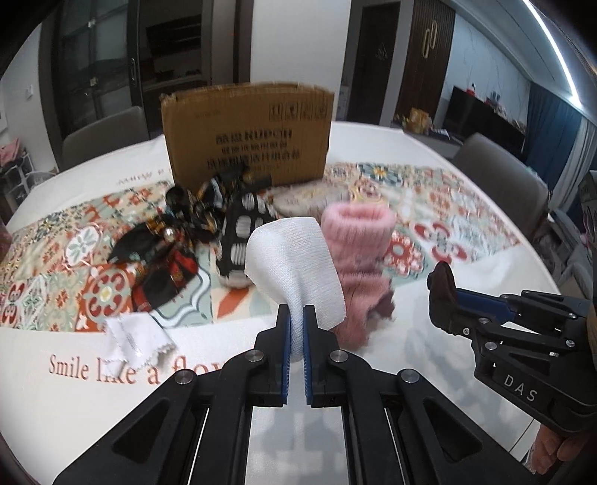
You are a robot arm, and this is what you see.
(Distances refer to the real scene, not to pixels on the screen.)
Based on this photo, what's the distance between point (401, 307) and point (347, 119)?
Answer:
Around 149.2 inches
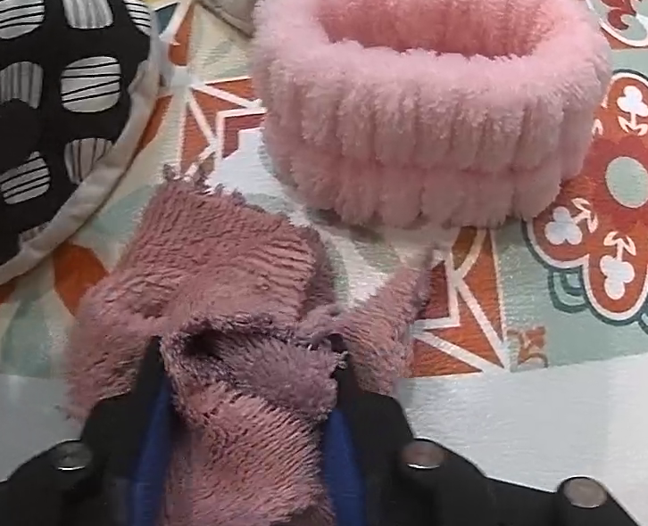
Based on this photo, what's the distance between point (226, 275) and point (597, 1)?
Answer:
Around 6.4 inches
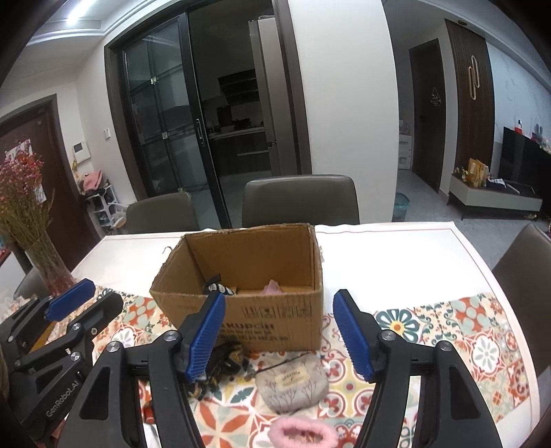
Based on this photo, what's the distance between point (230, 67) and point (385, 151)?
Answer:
Around 114.5 inches
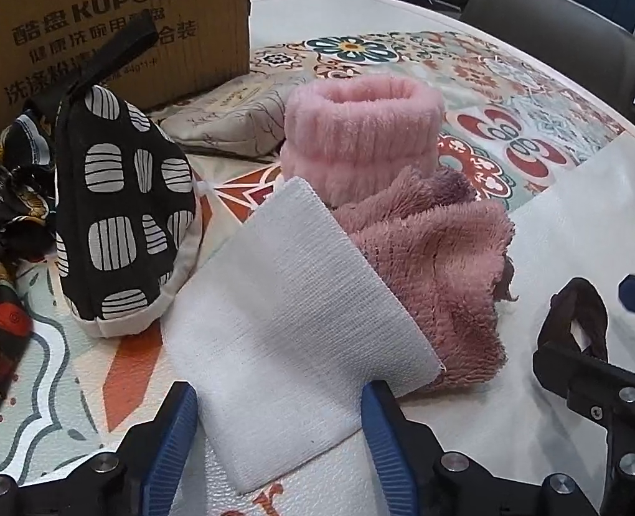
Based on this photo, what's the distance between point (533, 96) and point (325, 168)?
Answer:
Around 13.1 inches
